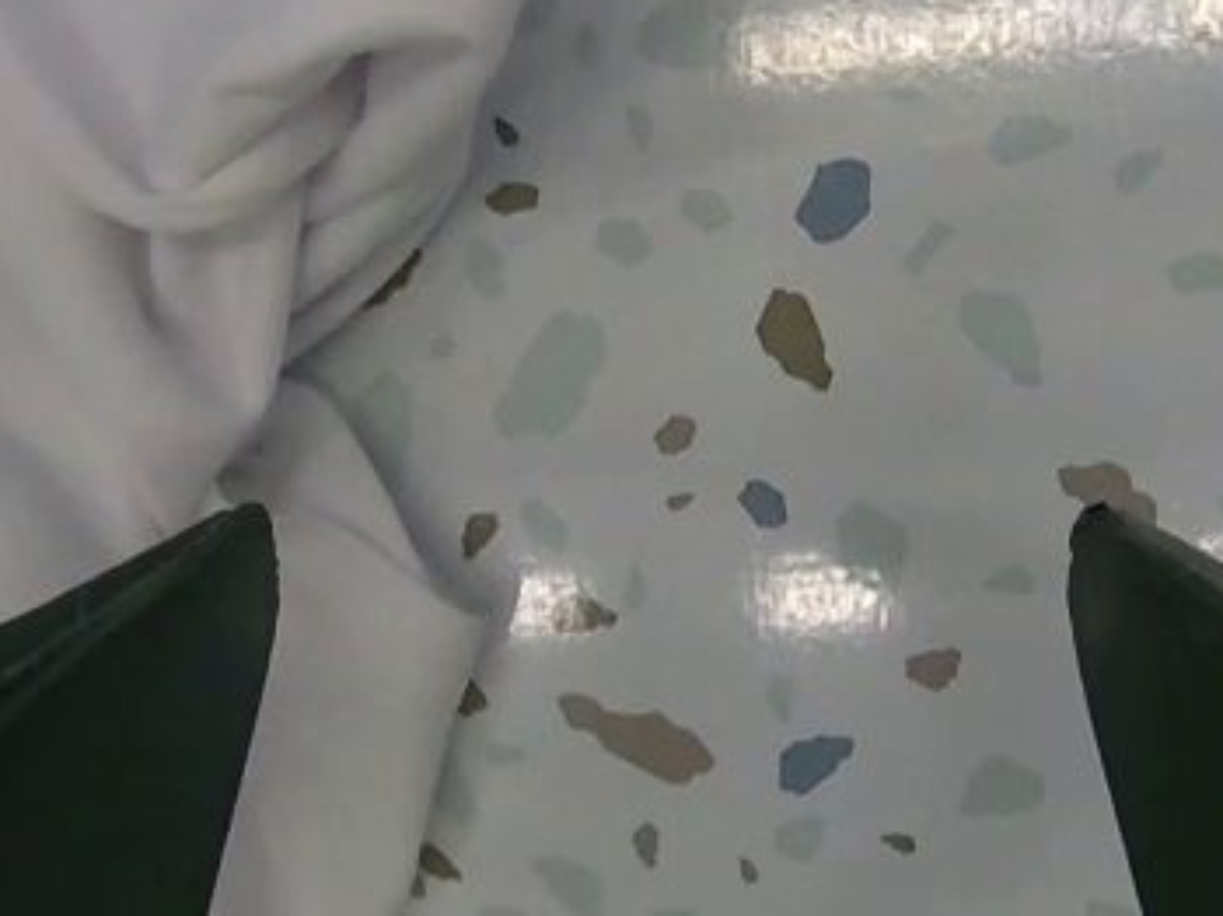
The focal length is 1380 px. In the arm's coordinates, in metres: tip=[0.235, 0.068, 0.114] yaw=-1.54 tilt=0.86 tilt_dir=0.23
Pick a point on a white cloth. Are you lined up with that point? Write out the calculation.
White cloth: pixel (75, 75)
Going straight down, the gripper lands at: (804, 452)
Gap right in the image ~ -0.119 m
Gap up in the image ~ 0.066 m
Image right, in the arm's axes = (cos(yaw), sin(yaw)) = (cos(-1.54), sin(-1.54)) = (0.031, -1.000)
Image up, in the arm's axes = (-sin(yaw), cos(yaw)) = (1.000, 0.031)
Move = gap right * image right + gap up * image up = -0.119 * (0.031, -1.000) + 0.066 * (1.000, 0.031) = (0.062, 0.121) m
Target = tip + move = (0.235, 0.068) + (0.062, 0.121) = (0.297, 0.189) m
Length of the move = sqrt(0.062**2 + 0.121**2) = 0.136 m
Lined up (within 0.02 m)? 0.136 >= 0.02, so no
